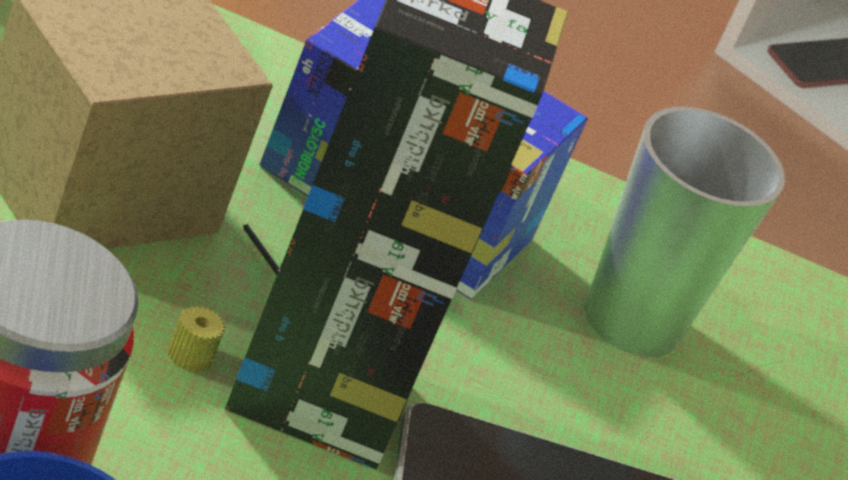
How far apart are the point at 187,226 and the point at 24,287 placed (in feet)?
0.897

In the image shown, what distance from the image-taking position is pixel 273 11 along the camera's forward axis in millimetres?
3181

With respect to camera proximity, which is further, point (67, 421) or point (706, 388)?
point (706, 388)

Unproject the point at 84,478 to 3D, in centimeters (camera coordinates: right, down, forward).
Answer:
(-12.7, 9.0, 111.5)

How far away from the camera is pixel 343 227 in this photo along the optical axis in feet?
4.062

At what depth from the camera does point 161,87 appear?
131.5 cm

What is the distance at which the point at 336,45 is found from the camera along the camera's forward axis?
4.613 feet

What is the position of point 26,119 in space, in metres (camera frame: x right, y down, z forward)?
(-0.179, -0.054, 1.340)

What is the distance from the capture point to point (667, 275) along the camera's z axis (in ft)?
4.578

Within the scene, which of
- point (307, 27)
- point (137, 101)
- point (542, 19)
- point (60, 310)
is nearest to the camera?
point (60, 310)

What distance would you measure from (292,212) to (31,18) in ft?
0.577

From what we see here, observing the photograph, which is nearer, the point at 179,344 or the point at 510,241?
the point at 179,344

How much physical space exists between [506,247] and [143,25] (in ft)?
0.694

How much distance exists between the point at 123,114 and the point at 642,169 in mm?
246

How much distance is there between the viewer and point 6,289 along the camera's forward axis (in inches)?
43.70

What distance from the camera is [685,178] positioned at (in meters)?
1.433

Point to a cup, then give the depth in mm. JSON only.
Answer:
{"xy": [679, 226], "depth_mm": 1375}

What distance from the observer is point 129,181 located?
133.9cm
